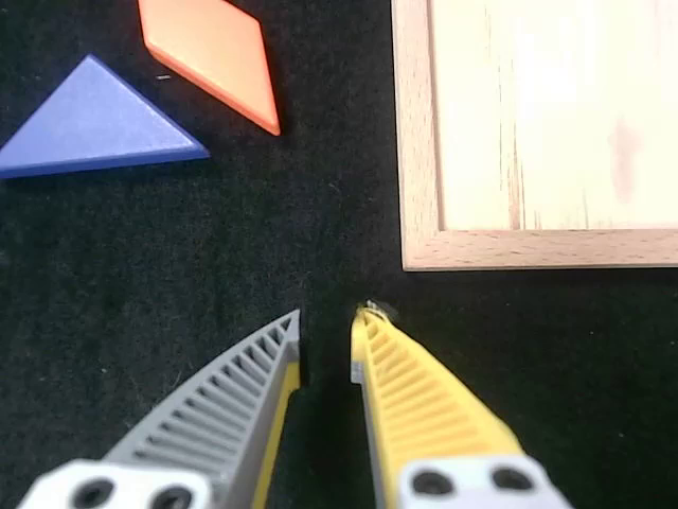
1. If I'm looking through this camera, how far away is the black cloth @ (127,276) (centimetres)? Just the number.
14.2
2. Depth reading at pixel (273,225) (centimetres)? Just the number.
14.2
3. is the camera less than 6 centimetres away from the square wooden tray @ (414,139)
no
